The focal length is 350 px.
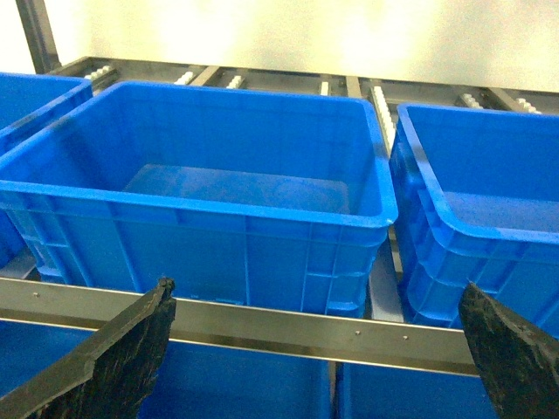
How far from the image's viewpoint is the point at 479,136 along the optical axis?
576mm

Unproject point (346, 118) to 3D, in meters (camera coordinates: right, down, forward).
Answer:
(0.102, -0.168, 0.575)

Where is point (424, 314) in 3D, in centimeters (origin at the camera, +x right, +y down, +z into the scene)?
(16.1, 11.1, 39.8)

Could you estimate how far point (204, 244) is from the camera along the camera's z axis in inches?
14.29

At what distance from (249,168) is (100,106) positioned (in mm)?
266

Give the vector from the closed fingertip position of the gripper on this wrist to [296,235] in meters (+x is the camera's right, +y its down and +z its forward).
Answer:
(0.002, -0.007, 0.238)

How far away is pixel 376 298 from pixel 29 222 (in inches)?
16.07

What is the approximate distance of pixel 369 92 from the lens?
1112mm

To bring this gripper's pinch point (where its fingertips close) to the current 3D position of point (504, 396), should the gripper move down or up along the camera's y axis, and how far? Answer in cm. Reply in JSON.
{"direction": "down", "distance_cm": 2.0}

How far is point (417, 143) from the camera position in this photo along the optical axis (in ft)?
1.481

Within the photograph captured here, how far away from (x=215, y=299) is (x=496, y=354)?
0.370m

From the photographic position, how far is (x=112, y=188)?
0.584 m

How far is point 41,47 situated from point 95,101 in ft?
2.440

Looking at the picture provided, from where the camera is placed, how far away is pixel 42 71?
104.3cm

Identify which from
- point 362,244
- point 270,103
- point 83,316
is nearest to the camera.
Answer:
point 362,244

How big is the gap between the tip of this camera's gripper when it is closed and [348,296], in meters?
0.312

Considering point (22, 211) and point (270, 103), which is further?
point (270, 103)

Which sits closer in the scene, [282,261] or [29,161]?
[282,261]

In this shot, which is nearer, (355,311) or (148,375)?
(148,375)

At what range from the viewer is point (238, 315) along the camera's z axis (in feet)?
1.386

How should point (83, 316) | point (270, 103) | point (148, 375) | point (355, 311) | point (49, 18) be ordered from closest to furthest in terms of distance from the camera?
1. point (148, 375)
2. point (355, 311)
3. point (83, 316)
4. point (270, 103)
5. point (49, 18)

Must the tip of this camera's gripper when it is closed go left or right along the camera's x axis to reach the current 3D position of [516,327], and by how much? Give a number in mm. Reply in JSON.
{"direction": "right", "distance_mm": 45}

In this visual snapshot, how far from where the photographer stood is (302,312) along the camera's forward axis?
16.34 inches

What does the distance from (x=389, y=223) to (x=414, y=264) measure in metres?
0.126

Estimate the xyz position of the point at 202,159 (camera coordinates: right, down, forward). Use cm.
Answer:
(-15.8, -11.4, 66.2)

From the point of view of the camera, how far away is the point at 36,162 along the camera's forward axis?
0.418 metres

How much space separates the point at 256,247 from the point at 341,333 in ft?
0.535
